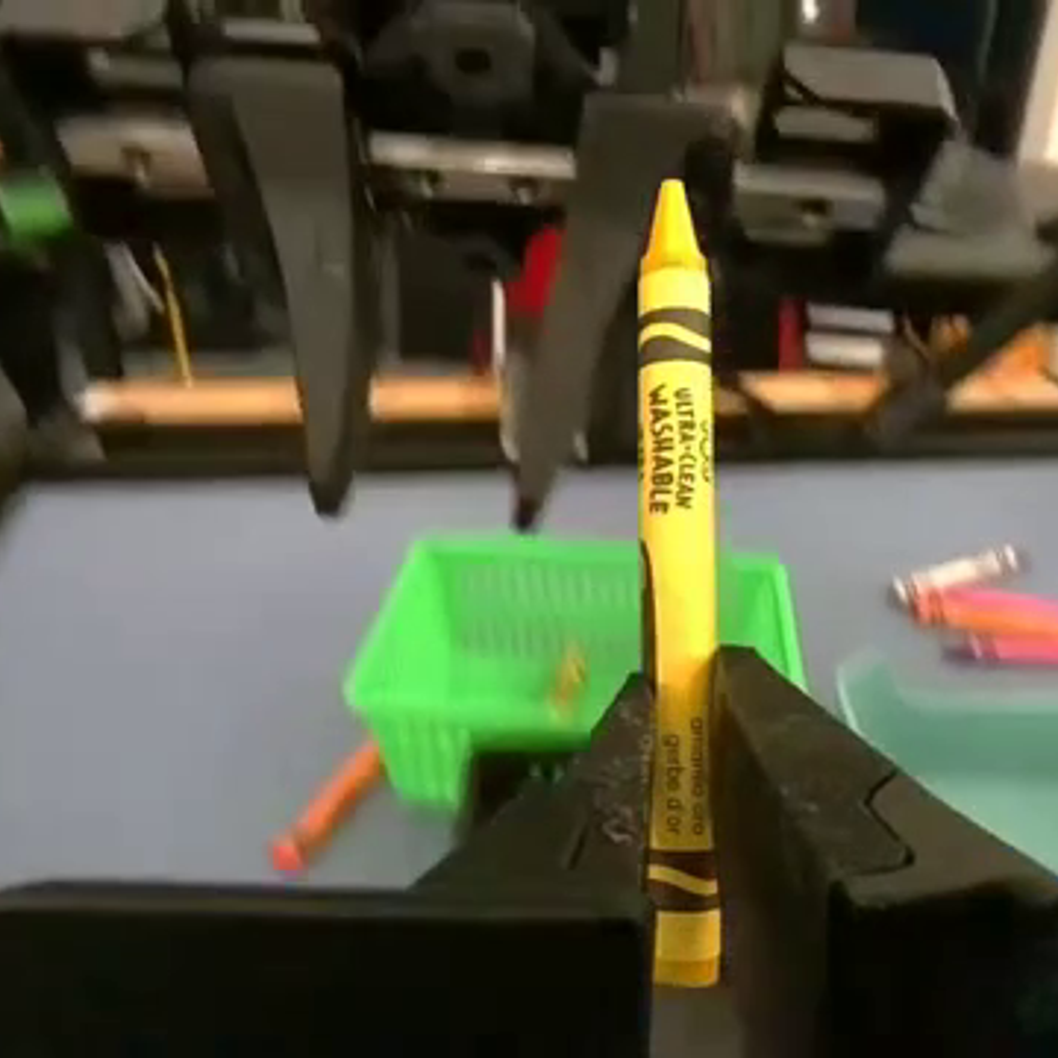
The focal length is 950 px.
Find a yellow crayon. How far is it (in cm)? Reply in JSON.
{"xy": [677, 474], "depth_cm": 10.7}
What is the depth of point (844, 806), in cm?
7.0
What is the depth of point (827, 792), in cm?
7.2
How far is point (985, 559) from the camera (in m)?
0.485
